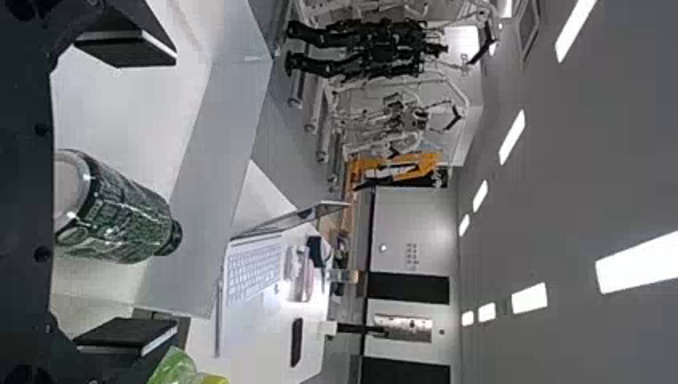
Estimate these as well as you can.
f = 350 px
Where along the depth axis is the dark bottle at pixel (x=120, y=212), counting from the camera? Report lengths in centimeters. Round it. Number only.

24

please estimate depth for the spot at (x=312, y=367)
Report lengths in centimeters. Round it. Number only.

145

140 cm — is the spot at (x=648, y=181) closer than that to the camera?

No

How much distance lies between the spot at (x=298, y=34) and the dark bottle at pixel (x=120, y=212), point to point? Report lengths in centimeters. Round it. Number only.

280

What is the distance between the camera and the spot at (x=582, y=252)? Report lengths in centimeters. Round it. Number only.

312

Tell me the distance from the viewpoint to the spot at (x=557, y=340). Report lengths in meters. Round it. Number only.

3.41

